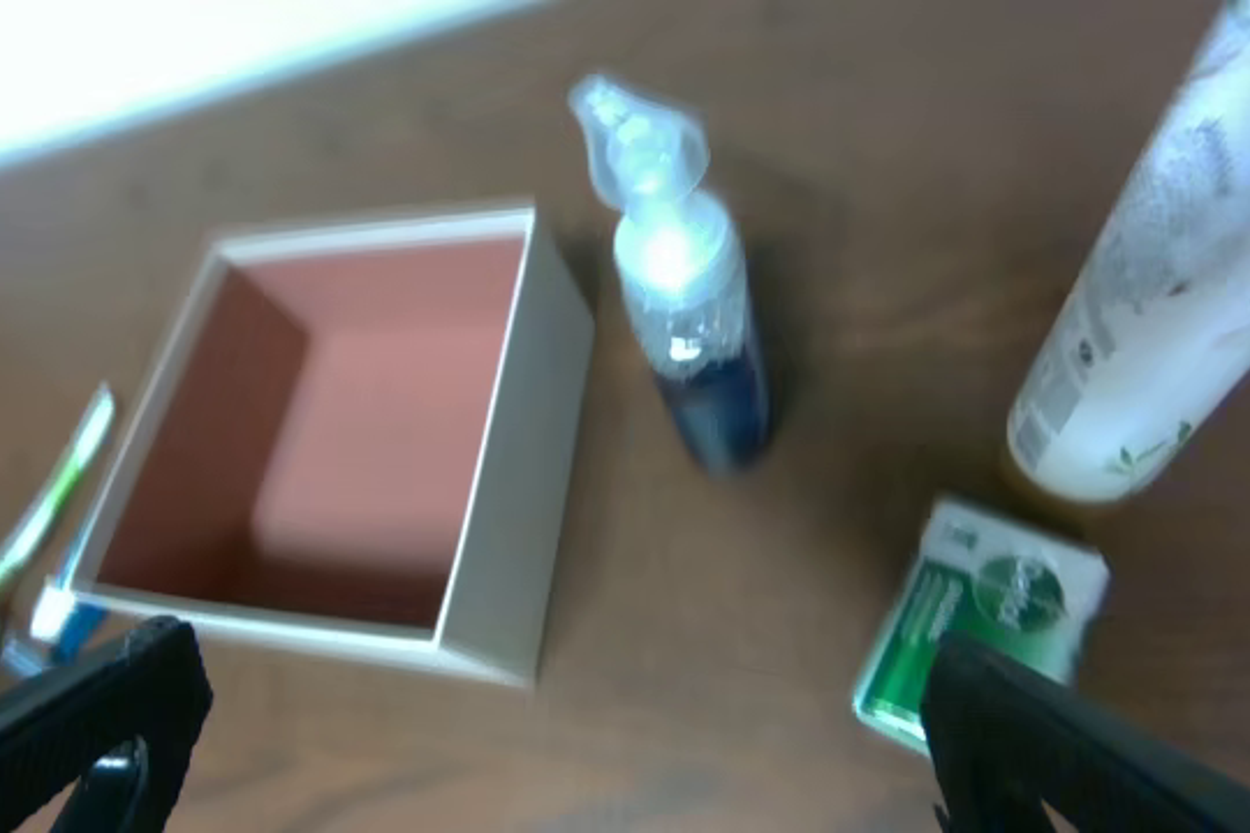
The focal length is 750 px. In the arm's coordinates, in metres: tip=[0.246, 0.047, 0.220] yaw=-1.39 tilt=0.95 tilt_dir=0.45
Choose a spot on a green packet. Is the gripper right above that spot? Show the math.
Green packet: at (1005, 586)
Where the gripper would land: (761, 761)
Error right in the image ≈ 0.092 m
Error up in the image ≈ 0.054 m
Image right, in the arm's axes = (cos(yaw), sin(yaw)) = (cos(-1.39), sin(-1.39)) = (0.180, -0.984)
Image up, in the arm's axes = (-sin(yaw), cos(yaw)) = (0.984, 0.180)
Move = error right * image right + error up * image up = 0.092 * (0.180, -0.984) + 0.054 * (0.984, 0.180) = (0.070, -0.081) m
Target = tip + move = (0.246, 0.047) + (0.070, -0.081) = (0.316, -0.034) m
Distance to move = sqrt(0.070^2 + (-0.081)^2) = 0.107 m
Lined up (within 0.02 m)? 0.107 >= 0.02, so no
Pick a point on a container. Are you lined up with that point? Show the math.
Container: at (332, 505)
Where the gripper would land: (761, 761)
Error right in the image ≈ -0.210 m
Error up in the image ≈ 0.126 m
Image right, in the arm's axes = (cos(yaw), sin(yaw)) = (cos(-1.39), sin(-1.39)) = (0.180, -0.984)
Image up, in the arm's axes = (-sin(yaw), cos(yaw)) = (0.984, 0.180)
Move = error right * image right + error up * image up = -0.210 * (0.180, -0.984) + 0.126 * (0.984, 0.180) = (0.086, 0.229) m
Target = tip + move = (0.246, 0.047) + (0.086, 0.229) = (0.332, 0.276) m
Distance to move = sqrt(0.086^2 + 0.229^2) = 0.245 m
Lined up (within 0.02 m)? 0.245 >= 0.02, so no
